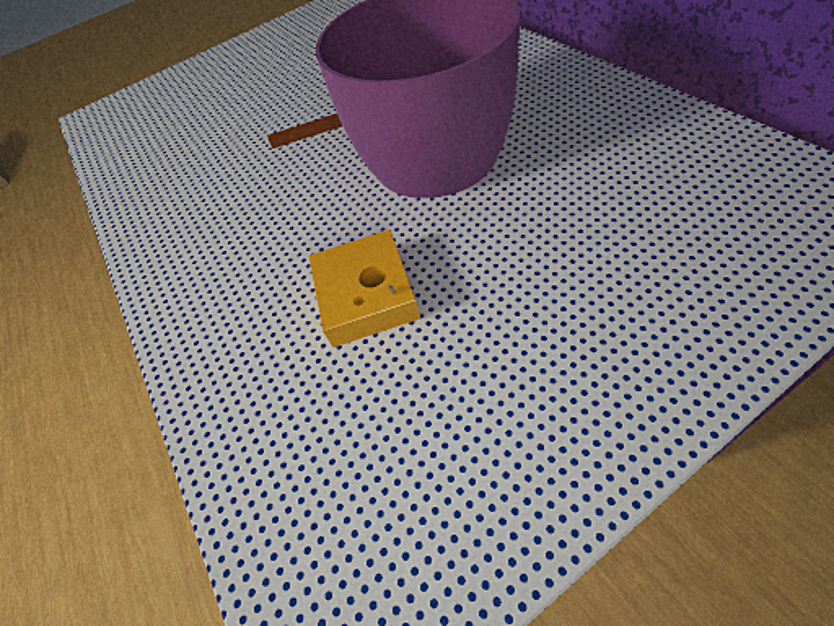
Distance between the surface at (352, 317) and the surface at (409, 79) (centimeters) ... 20
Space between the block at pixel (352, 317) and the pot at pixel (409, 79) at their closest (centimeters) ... 6
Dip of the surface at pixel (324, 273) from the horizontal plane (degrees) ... 0
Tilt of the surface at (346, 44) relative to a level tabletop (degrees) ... 89
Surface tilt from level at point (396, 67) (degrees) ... 83
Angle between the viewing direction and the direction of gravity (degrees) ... 36
